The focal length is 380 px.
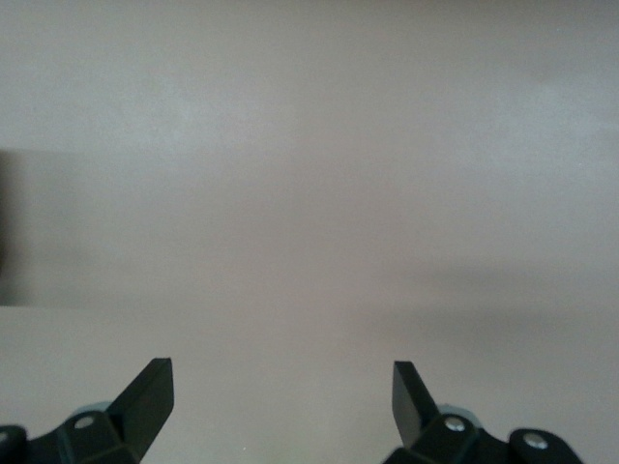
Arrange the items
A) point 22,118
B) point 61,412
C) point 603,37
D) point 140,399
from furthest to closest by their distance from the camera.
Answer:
point 61,412
point 22,118
point 603,37
point 140,399

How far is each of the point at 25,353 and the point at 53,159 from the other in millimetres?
333

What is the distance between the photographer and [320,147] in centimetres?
55.9

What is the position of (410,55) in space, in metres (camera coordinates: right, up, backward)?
(0.141, 0.256, -0.534)

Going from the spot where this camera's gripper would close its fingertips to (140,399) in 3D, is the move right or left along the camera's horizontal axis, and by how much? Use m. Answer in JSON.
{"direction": "left", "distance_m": 0.045}

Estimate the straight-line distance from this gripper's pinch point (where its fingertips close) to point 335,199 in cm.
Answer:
42.3

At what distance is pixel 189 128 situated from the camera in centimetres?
56.2

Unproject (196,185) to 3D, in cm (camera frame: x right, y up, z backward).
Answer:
(-17.7, 7.4, -57.5)

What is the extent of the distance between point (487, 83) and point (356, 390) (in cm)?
51.3

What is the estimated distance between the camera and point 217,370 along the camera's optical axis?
2.032ft

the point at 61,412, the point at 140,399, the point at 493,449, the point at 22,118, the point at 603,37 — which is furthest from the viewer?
the point at 61,412

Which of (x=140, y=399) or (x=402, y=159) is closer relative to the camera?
(x=140, y=399)

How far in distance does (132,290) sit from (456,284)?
1.701 feet

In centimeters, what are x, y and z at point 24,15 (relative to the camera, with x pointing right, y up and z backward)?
(-42.3, 32.0, -54.8)

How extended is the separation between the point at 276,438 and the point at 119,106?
593mm

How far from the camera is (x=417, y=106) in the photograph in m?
0.544

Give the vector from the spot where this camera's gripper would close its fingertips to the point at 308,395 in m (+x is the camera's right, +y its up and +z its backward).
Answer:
(0.004, -0.210, -0.456)

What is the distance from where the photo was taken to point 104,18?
1.783ft

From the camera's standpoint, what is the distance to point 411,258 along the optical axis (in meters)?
0.578

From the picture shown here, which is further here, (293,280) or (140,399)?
(293,280)

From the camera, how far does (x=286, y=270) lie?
23.18 inches

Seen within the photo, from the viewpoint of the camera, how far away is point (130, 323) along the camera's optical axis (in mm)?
613

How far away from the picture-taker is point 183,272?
596 millimetres

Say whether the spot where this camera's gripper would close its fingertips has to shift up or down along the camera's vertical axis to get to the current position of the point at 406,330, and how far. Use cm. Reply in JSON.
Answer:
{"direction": "down", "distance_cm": 9.4}

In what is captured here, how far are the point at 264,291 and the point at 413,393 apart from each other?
488mm

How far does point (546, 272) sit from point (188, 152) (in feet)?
1.903

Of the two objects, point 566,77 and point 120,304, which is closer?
point 566,77
